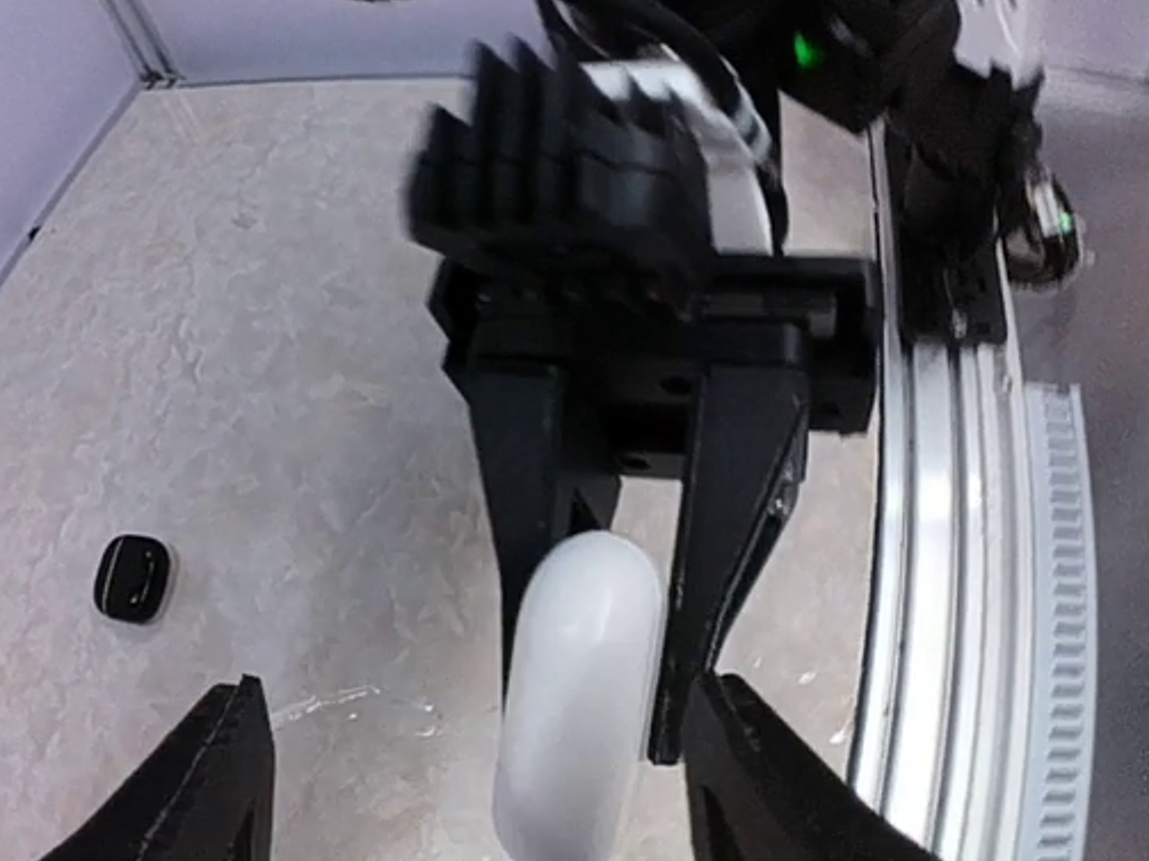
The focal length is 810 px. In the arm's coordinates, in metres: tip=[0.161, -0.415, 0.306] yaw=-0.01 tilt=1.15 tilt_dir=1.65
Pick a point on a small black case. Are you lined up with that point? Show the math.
Small black case: pixel (131, 583)
Going straight down, the gripper lands at: (520, 758)
Offset right in the picture ≈ -0.256 m
Offset up in the picture ≈ 0.134 m
Picture right, in the arm's axes = (cos(yaw), sin(yaw)) = (cos(-0.01), sin(-0.01)) = (1.000, -0.010)
Picture up, in the arm's axes = (-sin(yaw), cos(yaw)) = (0.010, 1.000)
Move = offset right · picture right + offset up · picture up = -0.256 · (1.000, -0.010) + 0.134 · (0.010, 1.000) = (-0.255, 0.137) m
New position = tip + move = (0.161, -0.415) + (-0.255, 0.137) = (-0.094, -0.278) m
Length of the move = √((-0.255)² + 0.137²) = 0.289 m
Lined up (within 0.02 m)? 0.289 ≥ 0.02, so no
